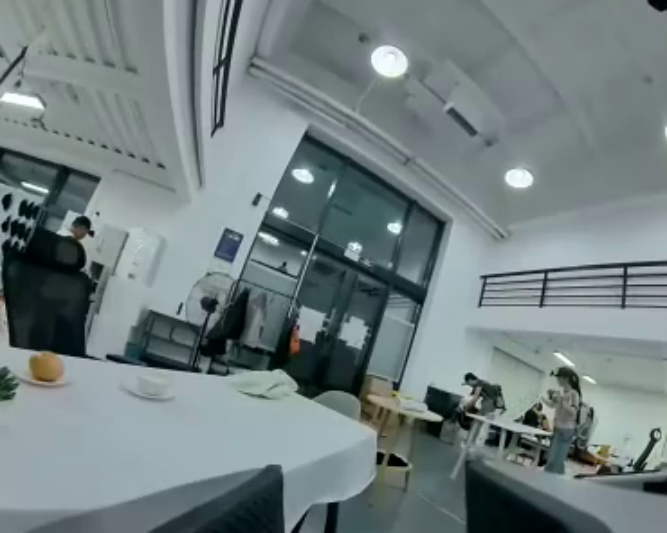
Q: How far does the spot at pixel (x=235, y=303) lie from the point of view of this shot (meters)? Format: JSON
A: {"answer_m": 3.68}
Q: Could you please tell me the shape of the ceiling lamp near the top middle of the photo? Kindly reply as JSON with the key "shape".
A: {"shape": "round"}
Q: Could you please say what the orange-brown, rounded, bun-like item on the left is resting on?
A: On a white plate.
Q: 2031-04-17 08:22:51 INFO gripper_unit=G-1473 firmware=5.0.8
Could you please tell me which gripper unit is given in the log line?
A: G-1473
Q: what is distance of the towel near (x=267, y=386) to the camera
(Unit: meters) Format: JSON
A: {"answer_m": 0.95}
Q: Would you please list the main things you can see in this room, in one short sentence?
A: I can see tables, chairs, a standing fan, clothes on a rack, large dark windows, ceiling lights, a railing and a few people.
